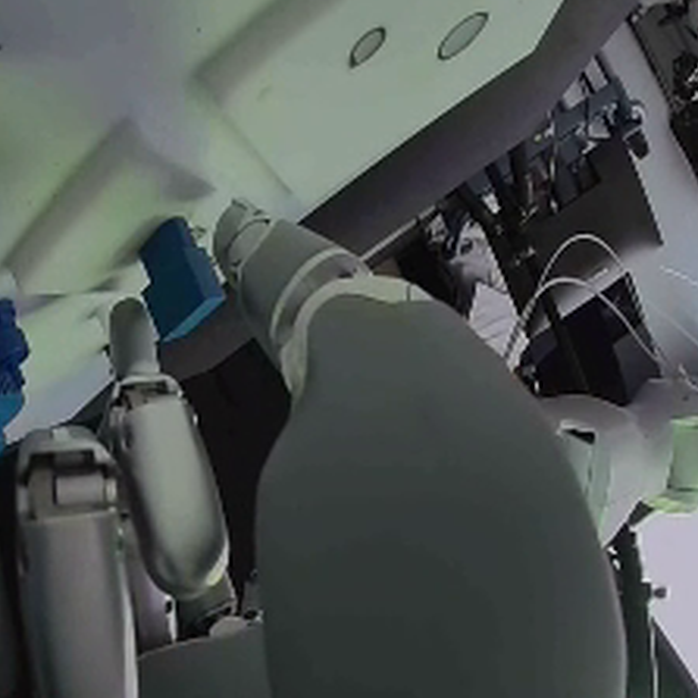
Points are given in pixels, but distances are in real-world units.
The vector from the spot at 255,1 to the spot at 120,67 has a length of three centimetres.
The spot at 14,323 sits ten centimetres from the camera.
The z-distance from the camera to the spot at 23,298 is eleven centimetres.
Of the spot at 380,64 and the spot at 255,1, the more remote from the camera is the spot at 380,64.
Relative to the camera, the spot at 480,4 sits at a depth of thirteen centimetres.
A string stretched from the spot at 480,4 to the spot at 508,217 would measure sixty-five centimetres.
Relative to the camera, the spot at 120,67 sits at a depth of seven centimetres.
